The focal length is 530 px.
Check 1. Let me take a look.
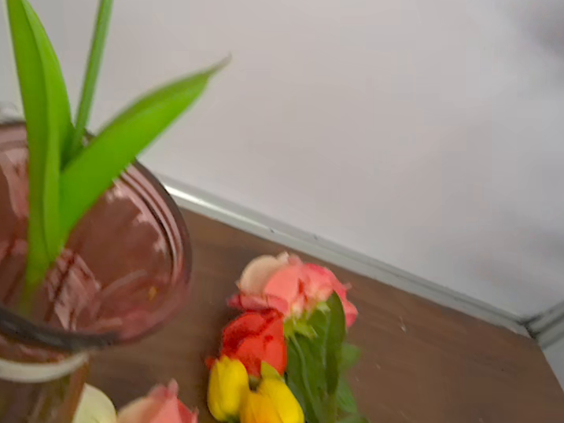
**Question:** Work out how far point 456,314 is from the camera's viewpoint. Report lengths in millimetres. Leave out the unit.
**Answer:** 779

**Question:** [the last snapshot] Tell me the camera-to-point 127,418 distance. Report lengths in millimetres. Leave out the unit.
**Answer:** 352

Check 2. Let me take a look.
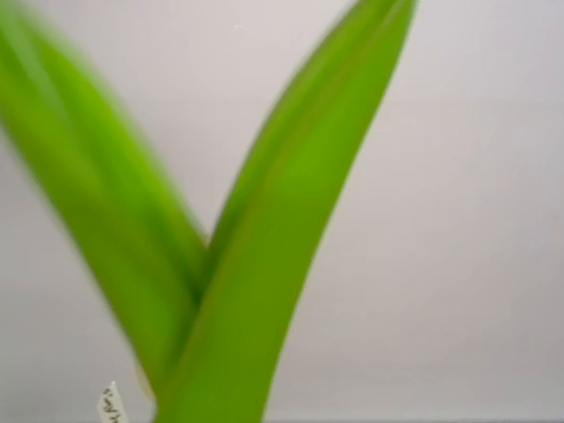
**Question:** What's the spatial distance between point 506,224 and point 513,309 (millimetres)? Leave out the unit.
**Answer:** 79

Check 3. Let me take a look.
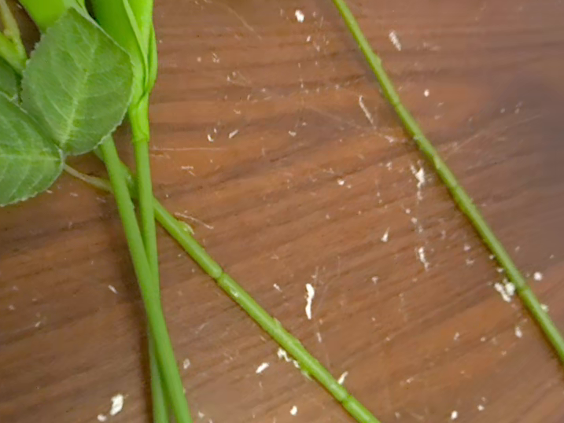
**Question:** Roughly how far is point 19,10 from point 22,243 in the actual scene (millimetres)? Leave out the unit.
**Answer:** 78

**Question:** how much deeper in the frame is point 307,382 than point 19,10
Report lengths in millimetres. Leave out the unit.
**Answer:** 36

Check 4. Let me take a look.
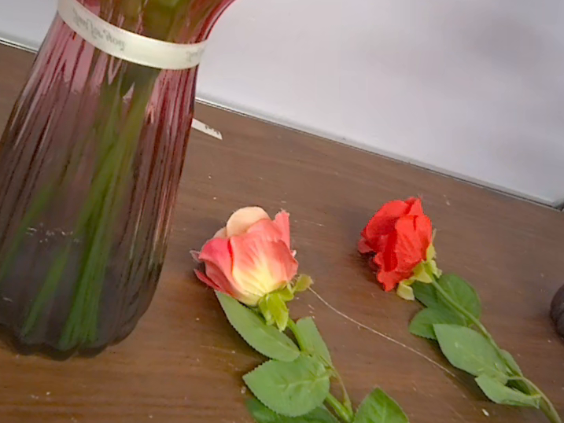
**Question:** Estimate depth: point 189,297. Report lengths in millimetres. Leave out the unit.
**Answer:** 346

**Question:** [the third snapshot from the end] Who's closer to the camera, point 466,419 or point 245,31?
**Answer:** point 245,31

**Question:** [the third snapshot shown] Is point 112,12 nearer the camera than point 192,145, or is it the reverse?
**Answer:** point 112,12

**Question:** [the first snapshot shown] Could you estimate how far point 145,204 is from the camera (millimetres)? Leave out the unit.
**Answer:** 225

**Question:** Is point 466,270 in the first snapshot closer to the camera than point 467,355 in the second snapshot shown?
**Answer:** No

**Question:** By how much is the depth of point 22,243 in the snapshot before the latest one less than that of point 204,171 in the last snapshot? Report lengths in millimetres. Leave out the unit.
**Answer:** 299

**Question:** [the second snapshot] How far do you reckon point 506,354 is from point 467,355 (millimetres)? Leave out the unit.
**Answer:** 33

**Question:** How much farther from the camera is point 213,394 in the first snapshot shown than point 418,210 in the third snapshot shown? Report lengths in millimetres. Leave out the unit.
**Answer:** 160

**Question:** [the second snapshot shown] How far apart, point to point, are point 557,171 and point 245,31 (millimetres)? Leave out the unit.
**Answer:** 250

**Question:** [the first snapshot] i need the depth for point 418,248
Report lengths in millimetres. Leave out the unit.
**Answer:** 722

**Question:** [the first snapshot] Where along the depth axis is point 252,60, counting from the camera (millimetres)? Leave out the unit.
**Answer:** 503

